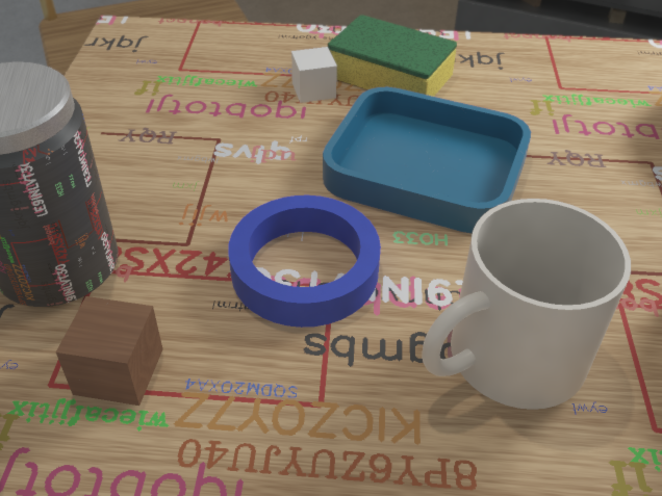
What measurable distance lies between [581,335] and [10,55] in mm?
2395

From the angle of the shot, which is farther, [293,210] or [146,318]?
[293,210]

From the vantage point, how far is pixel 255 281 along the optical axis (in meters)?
0.48

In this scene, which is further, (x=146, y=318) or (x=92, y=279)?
(x=92, y=279)

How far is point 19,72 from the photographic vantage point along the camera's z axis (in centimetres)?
43.5

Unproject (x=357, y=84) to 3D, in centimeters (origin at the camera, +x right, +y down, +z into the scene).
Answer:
(2.5, -15.1, 68.0)

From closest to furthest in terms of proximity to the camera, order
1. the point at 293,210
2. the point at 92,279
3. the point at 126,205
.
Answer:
the point at 92,279 < the point at 293,210 < the point at 126,205

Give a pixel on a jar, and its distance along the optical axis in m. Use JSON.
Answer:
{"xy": [26, 181], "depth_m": 0.413}

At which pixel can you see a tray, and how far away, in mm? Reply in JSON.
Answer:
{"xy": [426, 157], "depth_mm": 606}

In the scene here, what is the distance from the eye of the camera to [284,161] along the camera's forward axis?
1.983ft

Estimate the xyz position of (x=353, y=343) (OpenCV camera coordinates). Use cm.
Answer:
(1.4, 6.1, 47.5)

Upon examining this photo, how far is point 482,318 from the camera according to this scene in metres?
0.41

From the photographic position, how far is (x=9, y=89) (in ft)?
1.38

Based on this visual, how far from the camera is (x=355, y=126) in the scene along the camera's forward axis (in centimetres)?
62.1

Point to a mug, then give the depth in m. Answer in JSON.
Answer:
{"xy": [520, 330], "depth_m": 0.397}

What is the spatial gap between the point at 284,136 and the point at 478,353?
28.0cm

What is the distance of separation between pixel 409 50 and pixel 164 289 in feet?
1.04

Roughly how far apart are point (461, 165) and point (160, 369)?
29.0 centimetres

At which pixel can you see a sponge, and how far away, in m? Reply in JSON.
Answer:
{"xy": [391, 56], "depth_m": 0.654}

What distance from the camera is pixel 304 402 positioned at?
443 mm

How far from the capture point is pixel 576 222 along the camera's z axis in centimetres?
43.7
